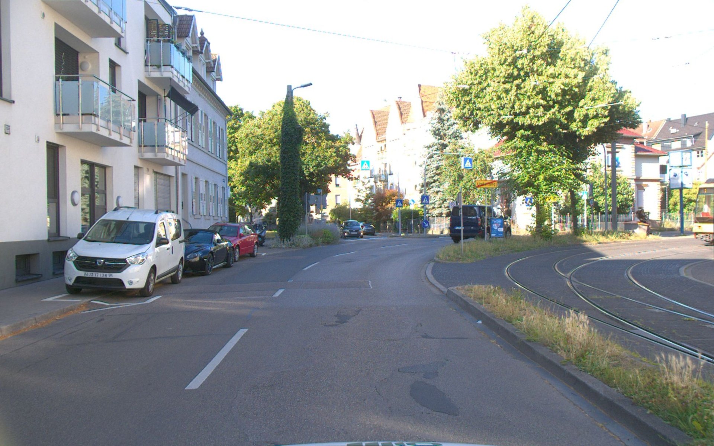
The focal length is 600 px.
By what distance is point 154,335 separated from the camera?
8.94 m

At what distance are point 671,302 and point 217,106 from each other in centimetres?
3095

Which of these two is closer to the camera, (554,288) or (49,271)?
(554,288)

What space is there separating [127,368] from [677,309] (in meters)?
8.31

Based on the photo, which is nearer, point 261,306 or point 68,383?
point 68,383

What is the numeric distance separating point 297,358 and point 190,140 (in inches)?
964

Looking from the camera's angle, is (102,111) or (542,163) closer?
(102,111)

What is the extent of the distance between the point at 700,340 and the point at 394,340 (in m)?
3.81

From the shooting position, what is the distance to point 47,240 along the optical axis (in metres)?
14.9

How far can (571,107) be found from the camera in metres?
30.9

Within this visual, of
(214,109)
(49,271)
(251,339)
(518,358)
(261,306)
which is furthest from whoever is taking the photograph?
(214,109)

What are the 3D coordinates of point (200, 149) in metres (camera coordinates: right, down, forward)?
(-8.73, -3.62, 32.39)

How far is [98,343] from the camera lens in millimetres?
8567

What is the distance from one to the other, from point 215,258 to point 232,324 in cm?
903

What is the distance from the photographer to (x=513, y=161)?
3169 centimetres

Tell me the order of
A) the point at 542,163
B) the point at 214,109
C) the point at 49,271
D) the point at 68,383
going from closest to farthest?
the point at 68,383 → the point at 49,271 → the point at 542,163 → the point at 214,109

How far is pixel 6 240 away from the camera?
13.1 metres

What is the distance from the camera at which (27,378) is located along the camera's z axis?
6679mm

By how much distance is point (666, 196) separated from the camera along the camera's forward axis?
62677mm

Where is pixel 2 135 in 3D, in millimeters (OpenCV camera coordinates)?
(-7834, -1727, 13029)

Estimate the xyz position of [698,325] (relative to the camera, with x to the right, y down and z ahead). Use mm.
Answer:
(4716, 1419, 8426)

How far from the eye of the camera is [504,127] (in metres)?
32.0

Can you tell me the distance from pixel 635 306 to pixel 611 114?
27085mm
